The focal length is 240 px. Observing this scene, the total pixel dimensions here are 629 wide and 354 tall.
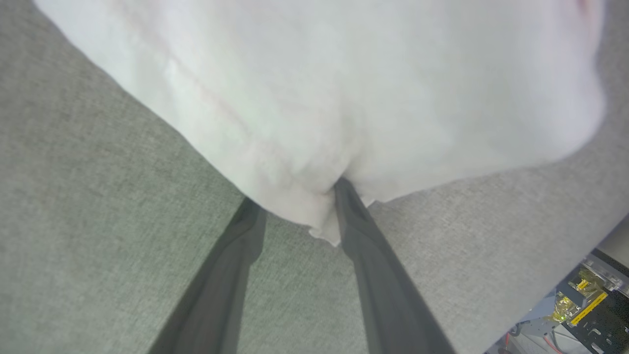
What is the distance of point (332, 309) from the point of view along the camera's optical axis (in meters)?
0.109

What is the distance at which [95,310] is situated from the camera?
10.4 centimetres

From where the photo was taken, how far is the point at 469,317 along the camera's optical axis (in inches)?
4.80

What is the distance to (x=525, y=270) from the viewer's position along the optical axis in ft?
0.377

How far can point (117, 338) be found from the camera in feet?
0.366

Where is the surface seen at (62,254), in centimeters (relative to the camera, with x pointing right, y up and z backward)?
(-10.1, -3.4, -9.2)

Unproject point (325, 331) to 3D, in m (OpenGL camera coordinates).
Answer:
(0.006, -0.078, -0.113)

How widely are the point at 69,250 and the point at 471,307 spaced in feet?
0.606

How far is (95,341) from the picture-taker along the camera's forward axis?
114 mm

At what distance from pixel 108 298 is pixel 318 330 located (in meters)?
0.095

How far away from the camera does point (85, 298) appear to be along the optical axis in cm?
10.1

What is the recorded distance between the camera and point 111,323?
0.350 ft

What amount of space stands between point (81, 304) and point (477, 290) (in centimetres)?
18.8

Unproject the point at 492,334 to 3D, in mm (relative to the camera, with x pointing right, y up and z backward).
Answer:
(97, -89, -123)

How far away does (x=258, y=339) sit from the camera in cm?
11.4

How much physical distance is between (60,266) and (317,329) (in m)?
0.114
